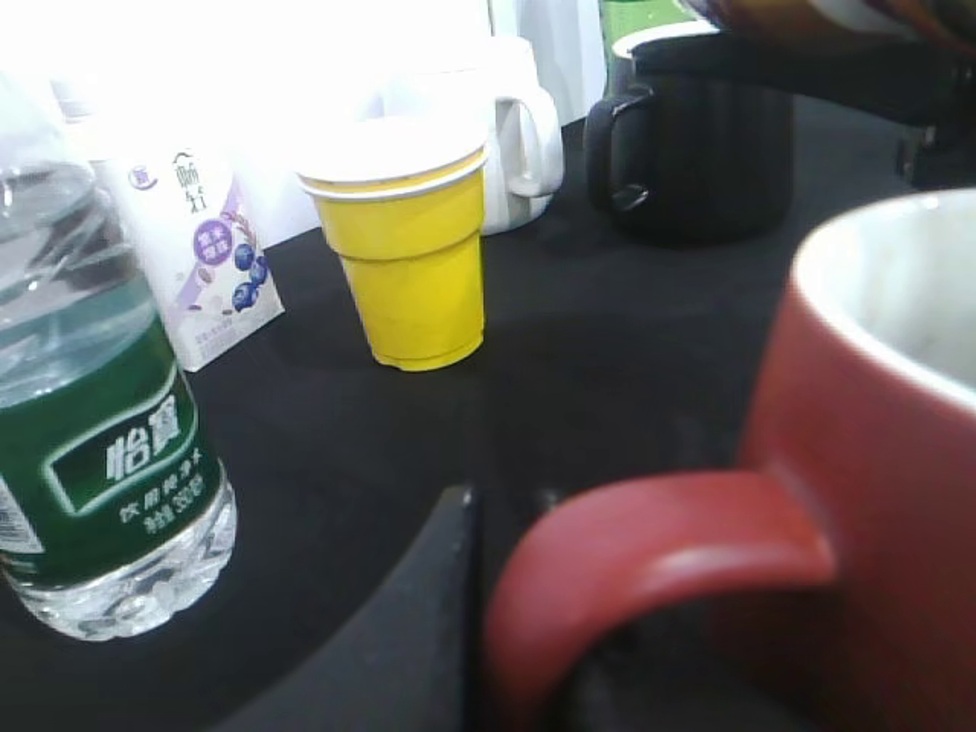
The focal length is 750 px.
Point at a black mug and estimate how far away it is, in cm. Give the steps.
Pixel: (690, 156)
Edge pixels: (586, 132), (792, 132)
Span in pixels = 792 - 586 = 206 px
Real span: about 9.8 cm
Depth = focal length * real span / span in pixels = 750 * 9.8 / 206 = 35.7 cm
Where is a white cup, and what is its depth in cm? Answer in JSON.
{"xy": [485, 80], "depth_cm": 37.0}
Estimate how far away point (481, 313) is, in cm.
30.1
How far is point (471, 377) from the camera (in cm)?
28.2
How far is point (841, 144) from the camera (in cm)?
45.3
